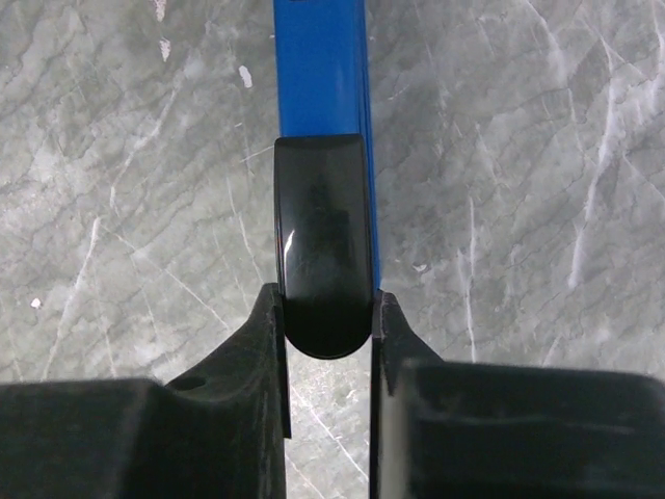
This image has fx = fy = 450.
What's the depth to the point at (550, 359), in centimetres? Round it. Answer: Depth: 19 centimetres.
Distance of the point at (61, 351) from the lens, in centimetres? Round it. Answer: Estimated at 20 centimetres.
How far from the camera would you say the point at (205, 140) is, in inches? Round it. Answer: Roughly 7 inches from the viewpoint.
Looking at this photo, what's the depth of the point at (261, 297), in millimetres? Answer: Somewhere near 136 millimetres.
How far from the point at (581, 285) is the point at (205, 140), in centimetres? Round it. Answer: Estimated: 16 centimetres.
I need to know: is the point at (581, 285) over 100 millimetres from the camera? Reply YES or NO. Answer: YES
